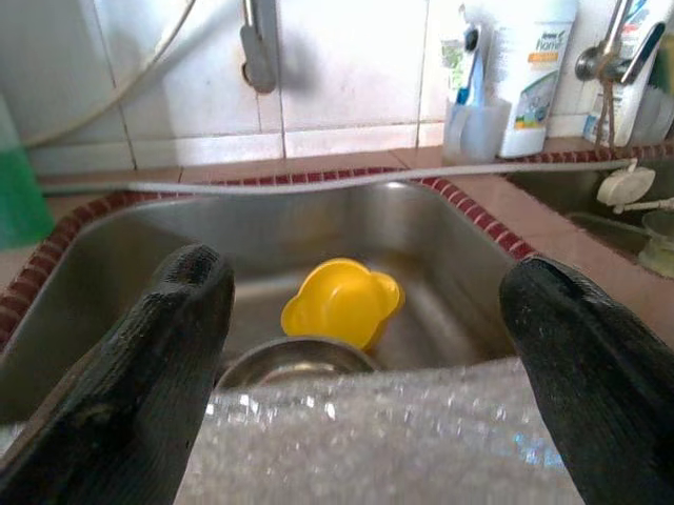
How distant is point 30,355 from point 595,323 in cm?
35.0

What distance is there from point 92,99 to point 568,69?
0.634 metres

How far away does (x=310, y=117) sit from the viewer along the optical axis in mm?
558

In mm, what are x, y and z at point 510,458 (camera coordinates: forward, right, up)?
(176, 71, -86)

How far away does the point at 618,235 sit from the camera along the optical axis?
1.969ft

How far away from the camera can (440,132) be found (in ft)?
2.008

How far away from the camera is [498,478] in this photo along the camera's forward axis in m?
0.169

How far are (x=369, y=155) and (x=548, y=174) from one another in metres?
0.242

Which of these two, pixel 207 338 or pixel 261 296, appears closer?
pixel 207 338

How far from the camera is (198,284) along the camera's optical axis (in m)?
0.084

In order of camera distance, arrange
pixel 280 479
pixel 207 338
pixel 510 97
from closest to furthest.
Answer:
pixel 207 338 < pixel 280 479 < pixel 510 97

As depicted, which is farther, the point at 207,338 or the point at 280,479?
the point at 280,479

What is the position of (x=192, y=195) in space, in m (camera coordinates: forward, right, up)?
(0.486, -0.171, 0.067)

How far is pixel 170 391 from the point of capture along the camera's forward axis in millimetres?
67

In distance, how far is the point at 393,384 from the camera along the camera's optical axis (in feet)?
0.680

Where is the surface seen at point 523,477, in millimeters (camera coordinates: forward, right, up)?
(169, 74, -90)

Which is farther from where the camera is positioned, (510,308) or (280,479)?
(280,479)

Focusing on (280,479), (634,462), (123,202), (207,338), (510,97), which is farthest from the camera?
(510,97)

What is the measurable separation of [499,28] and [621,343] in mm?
573

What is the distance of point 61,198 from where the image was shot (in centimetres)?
46.1

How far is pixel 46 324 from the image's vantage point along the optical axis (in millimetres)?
326

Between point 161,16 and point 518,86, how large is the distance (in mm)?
428

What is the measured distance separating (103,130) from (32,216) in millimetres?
176
